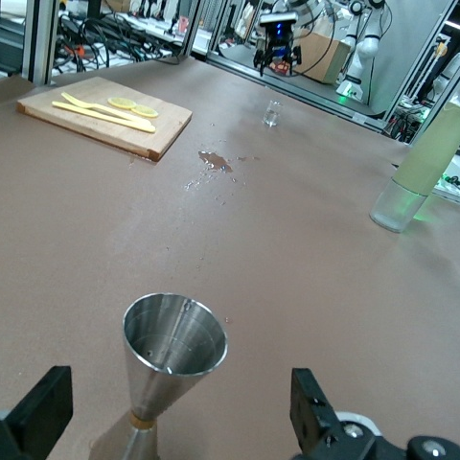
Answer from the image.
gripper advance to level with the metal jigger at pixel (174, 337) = 0.018 m
